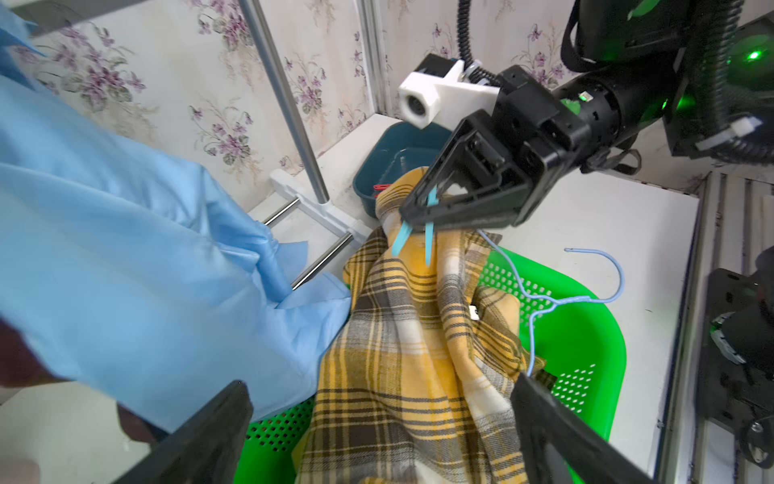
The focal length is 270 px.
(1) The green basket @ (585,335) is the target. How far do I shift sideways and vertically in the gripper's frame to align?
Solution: Right 20.2 cm, then down 11.4 cm.
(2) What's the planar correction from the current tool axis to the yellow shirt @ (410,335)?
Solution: Right 2.6 cm, then down 9.6 cm.
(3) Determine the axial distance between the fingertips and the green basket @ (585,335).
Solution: Around 13.7 cm.
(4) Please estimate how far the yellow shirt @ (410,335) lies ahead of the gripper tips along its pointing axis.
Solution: Around 12.0 cm.
